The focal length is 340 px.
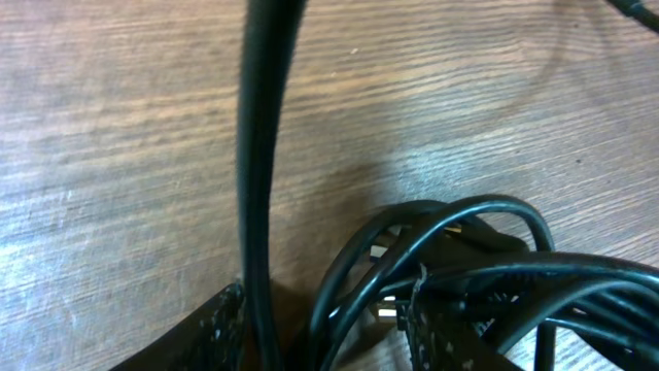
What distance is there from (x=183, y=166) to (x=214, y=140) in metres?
0.01

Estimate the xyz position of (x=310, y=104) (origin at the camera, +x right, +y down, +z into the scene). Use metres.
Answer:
(-0.007, -0.028, 0.115)

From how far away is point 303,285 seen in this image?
107mm

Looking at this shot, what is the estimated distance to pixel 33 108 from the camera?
88mm

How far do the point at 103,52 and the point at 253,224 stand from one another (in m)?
0.07

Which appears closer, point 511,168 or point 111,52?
point 111,52

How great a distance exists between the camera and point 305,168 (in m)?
0.11

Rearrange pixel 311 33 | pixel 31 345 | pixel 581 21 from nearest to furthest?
pixel 31 345 → pixel 311 33 → pixel 581 21

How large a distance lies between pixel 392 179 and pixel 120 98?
3.56 inches

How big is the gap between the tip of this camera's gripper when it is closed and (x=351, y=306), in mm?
7

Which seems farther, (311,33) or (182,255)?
(311,33)

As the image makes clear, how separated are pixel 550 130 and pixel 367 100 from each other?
95 mm

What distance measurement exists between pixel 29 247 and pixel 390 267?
9.5cm

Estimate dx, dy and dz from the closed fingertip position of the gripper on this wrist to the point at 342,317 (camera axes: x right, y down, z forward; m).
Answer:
(0.005, 0.004, 0.002)

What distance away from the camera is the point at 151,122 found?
97 millimetres

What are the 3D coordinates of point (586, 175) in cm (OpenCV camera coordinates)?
(12.4, -0.5, 16.0)

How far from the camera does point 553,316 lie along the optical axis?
0.10 meters

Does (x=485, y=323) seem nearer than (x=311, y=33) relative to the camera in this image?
Yes

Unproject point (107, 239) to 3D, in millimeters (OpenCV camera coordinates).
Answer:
(-61, 14, 90)

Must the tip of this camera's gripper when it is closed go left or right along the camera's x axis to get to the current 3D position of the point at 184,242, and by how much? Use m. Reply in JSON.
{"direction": "left", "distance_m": 0.041}

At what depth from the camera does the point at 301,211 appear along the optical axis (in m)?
0.11

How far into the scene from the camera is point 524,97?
152 mm

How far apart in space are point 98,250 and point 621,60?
0.837 ft

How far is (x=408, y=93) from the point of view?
12.9 cm

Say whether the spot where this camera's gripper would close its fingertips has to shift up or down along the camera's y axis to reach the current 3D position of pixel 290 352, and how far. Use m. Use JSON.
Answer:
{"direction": "down", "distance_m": 0.017}

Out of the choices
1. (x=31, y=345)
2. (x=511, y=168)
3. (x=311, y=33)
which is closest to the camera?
(x=31, y=345)

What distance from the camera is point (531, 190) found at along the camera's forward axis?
14.7 cm
